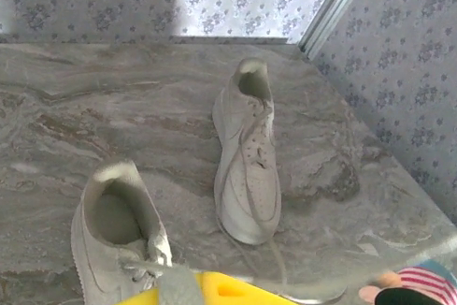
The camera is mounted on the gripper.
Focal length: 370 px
If the photo were rotated 90 degrees clockwise, which would be further right: the plush toy or the shoe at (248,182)? The shoe
A horizontal scan of the image sees the shoe before the plush toy. At which edge, left or right, does the scan finish? Right
To drag a cursor across this photo from the shoe to the plush toy, which way would you move the mouse, right or left? Right
In OpenGL-style texture coordinates with v = 0 at the bottom of the image, which has the greater v, the plush toy or the shoe? The shoe
